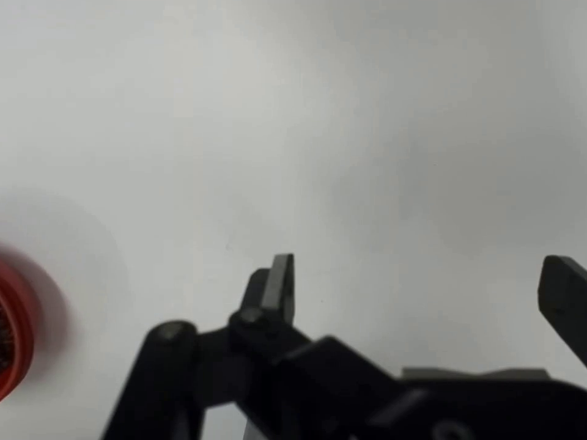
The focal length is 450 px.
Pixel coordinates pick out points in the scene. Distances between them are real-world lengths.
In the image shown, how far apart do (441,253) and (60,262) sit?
0.364m

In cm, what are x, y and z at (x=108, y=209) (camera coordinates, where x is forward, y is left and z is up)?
(43.2, 17.0, 1.0)

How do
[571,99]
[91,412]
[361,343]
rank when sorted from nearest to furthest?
[571,99] < [361,343] < [91,412]

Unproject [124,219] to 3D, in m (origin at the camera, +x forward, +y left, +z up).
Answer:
(0.432, 0.156, 0.001)

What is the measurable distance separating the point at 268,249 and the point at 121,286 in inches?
6.01

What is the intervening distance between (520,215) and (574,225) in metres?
0.049

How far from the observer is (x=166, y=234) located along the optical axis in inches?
16.99

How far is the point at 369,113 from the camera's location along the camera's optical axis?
1.228 feet

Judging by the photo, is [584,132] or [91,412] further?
[91,412]

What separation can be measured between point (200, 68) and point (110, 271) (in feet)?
0.700

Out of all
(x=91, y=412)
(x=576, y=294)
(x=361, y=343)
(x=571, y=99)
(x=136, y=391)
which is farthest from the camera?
(x=91, y=412)

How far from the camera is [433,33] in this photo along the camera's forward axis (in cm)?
35.1

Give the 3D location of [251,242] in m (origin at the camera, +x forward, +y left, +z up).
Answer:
(0.422, 0.038, -0.021)

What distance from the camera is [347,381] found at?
0.086 metres

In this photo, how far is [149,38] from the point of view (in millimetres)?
382

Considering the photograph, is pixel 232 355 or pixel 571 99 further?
pixel 571 99

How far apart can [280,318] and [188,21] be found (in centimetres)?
32.6

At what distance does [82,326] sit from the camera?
474 millimetres

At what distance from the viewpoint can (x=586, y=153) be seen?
36.0 centimetres

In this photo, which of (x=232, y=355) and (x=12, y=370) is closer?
(x=232, y=355)

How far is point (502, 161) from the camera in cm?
37.0

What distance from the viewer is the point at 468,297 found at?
408mm

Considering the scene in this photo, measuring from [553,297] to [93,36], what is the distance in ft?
1.286
